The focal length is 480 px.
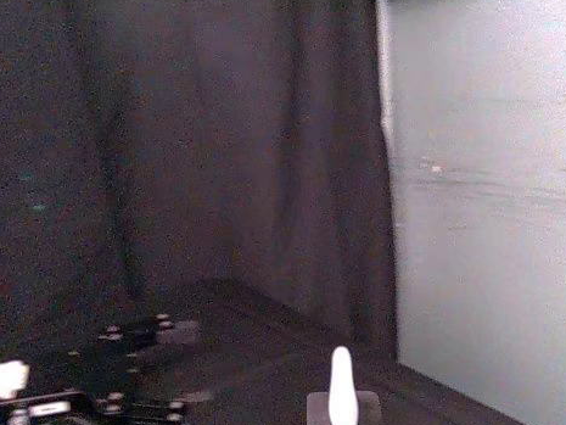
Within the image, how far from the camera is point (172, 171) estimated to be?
838mm

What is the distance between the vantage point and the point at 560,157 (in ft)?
2.128

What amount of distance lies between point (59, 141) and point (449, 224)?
2.122 ft

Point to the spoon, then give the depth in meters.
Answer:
(340, 402), 0.141 meters

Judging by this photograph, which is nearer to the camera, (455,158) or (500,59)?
(500,59)

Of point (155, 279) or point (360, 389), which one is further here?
point (155, 279)

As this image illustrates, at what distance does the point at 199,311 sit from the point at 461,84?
0.551 meters

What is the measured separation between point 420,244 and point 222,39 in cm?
50.4

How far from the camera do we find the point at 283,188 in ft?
2.943

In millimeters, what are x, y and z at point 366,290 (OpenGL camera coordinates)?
(164, -152, -924)

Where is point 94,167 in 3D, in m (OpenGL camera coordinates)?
(-0.298, 0.071, -0.779)

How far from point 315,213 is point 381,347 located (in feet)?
0.995

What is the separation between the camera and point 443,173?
815mm

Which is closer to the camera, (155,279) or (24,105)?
(24,105)

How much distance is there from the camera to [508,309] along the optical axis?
0.757m

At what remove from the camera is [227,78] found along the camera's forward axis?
0.827 metres

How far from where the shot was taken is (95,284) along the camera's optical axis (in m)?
0.810

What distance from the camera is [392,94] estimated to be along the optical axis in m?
0.875
